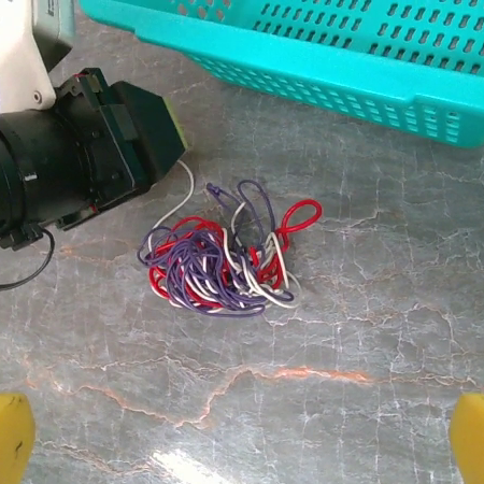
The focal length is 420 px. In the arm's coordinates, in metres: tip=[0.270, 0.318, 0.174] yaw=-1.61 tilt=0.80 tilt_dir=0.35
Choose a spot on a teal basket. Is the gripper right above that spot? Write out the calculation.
Teal basket: pixel (401, 51)
Going straight down, the gripper lands at: (344, 387)
Offset right in the picture ≈ 0.051 m
Offset up in the picture ≈ 0.204 m
Picture right, in the arm's axes = (cos(yaw), sin(yaw)) = (cos(-1.61), sin(-1.61)) = (-0.039, -0.999)
Picture up, in the arm's axes = (-sin(yaw), cos(yaw)) = (0.999, -0.039)
Move = offset right × picture right + offset up × picture up = 0.051 × (-0.039, -0.999) + 0.204 × (0.999, -0.039) = (0.202, -0.059) m
Goal = tip + move = (0.270, 0.318) + (0.202, -0.059) = (0.472, 0.259) m
Length of the move = √(0.202² + (-0.059)²) = 0.210 m
Lined up (within 0.02 m)? 0.210 ≥ 0.02, so no
